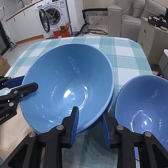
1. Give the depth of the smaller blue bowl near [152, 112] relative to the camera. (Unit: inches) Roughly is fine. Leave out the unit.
7
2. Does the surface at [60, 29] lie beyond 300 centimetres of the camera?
no
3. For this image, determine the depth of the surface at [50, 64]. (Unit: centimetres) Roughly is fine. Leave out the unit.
20
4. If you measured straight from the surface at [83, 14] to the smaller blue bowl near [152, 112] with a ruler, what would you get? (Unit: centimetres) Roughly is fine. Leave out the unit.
208
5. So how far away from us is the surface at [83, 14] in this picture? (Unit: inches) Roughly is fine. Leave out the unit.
62
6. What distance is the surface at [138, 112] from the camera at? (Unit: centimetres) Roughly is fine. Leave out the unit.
18
